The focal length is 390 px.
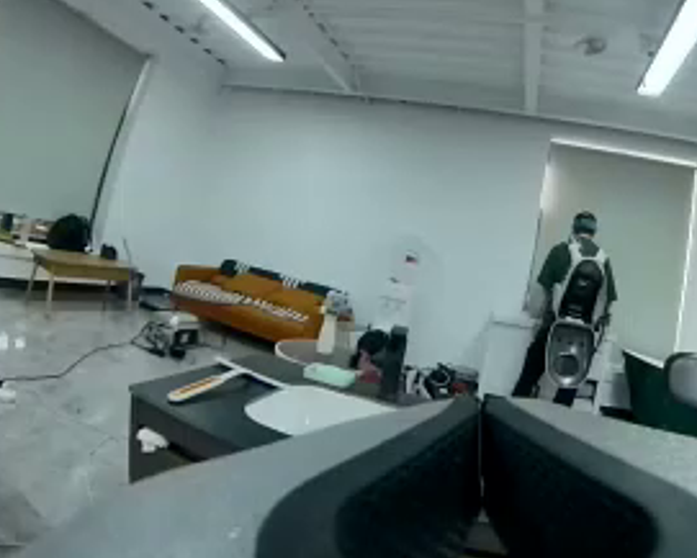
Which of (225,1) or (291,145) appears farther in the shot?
(291,145)

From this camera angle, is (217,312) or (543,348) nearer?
(543,348)

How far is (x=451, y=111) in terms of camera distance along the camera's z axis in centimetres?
371.3

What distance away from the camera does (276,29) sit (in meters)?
3.409

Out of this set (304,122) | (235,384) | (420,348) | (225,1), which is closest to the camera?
(235,384)

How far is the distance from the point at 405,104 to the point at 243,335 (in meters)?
2.920

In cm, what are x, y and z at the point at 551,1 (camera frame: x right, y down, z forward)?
(119.9, -178.9, 184.1)

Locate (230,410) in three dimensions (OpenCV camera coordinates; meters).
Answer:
(-0.248, 0.269, 0.835)

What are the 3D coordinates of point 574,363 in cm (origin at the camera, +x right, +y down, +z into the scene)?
(157.6, 67.7, 248.9)

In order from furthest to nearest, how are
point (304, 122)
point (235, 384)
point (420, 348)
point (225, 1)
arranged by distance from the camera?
point (304, 122) → point (420, 348) → point (225, 1) → point (235, 384)

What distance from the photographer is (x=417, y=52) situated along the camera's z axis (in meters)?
3.114

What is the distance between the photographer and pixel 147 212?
15.569 feet

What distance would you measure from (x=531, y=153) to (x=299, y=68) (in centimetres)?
284.0

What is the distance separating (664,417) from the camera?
7.481ft

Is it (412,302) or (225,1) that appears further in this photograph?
(412,302)

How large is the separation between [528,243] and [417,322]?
1.340 meters

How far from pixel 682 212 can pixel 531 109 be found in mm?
1919

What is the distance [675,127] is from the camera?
2564 millimetres

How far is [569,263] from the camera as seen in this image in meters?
2.540

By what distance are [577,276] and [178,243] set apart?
453.0cm

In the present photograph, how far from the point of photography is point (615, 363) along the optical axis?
2.871 metres

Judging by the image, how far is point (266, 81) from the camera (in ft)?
14.861

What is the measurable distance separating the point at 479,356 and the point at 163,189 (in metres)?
4.129
